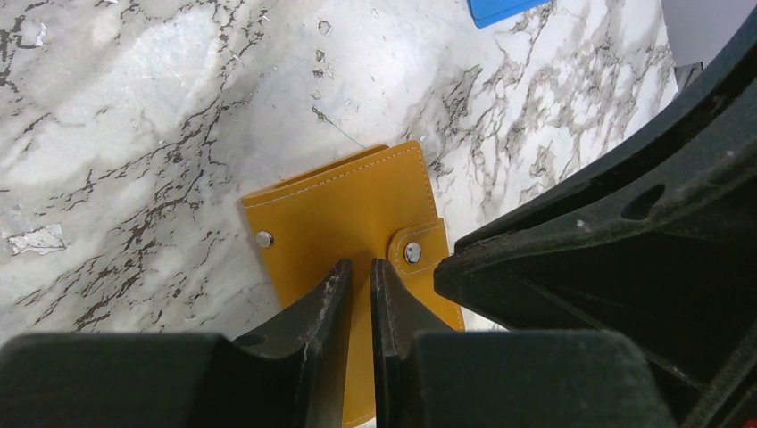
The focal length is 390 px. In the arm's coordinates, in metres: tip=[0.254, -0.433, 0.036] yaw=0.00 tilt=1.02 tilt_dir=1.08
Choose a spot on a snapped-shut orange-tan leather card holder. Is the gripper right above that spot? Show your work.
Snapped-shut orange-tan leather card holder: pixel (349, 205)
Spot straight below the gripper: (334, 261)
Gap right in the picture ≈ -0.003 m
Gap up in the picture ≈ 0.024 m
Picture right, in the arm's axes = (cos(yaw), sin(yaw)) = (cos(0.00), sin(0.00)) = (1.000, 0.000)
Picture up, in the arm's axes = (-sin(yaw), cos(yaw)) = (0.000, 1.000)
Move = gap right × picture right + gap up × picture up = -0.003 × (1.000, 0.000) + 0.024 × (0.000, 1.000) = (-0.003, 0.024) m
Target = tip + move = (0.254, -0.433) + (-0.003, 0.024) = (0.251, -0.409) m
Distance to move = √((-0.003)² + 0.024²) = 0.024 m
Lined up (within 0.02 m)? 0.024 ≥ 0.02, so no
